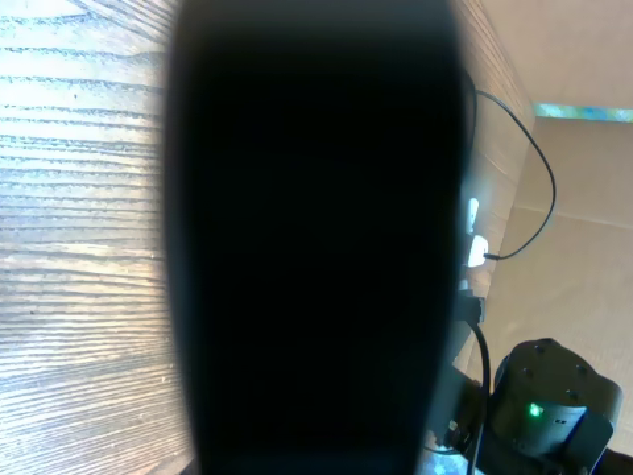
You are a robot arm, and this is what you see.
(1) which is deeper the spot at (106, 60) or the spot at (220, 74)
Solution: spot at (220, 74)
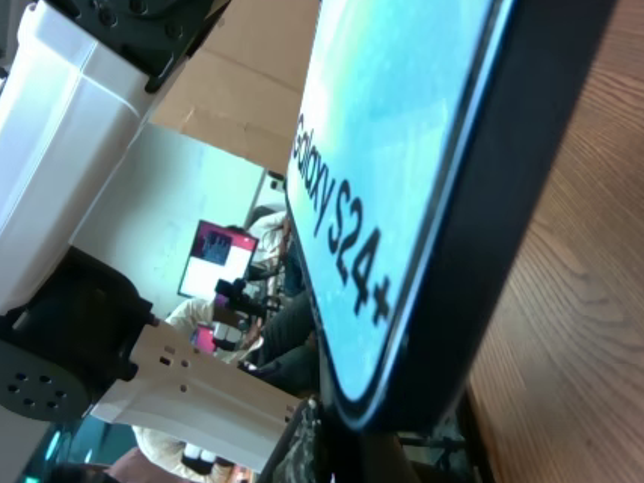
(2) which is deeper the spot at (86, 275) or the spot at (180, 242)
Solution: spot at (180, 242)
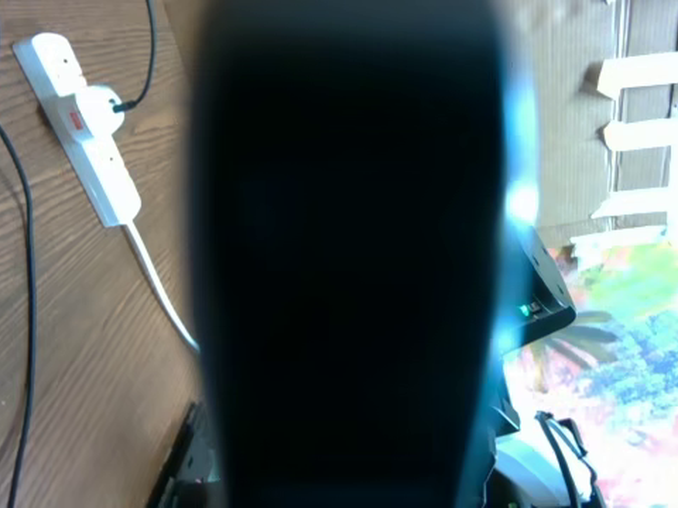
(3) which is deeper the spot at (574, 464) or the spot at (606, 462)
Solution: spot at (606, 462)
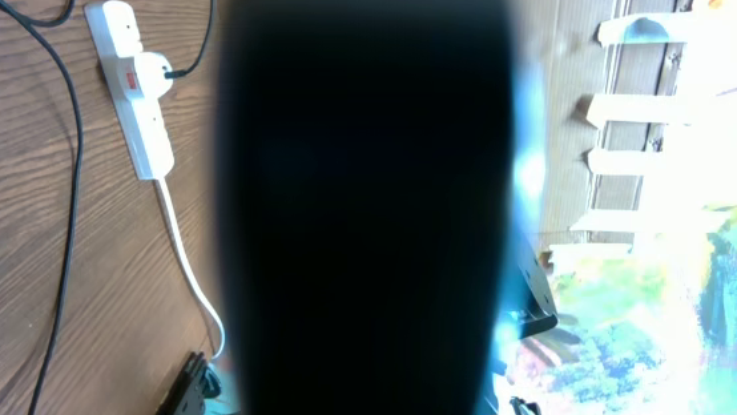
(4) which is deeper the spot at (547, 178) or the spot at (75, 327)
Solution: spot at (547, 178)
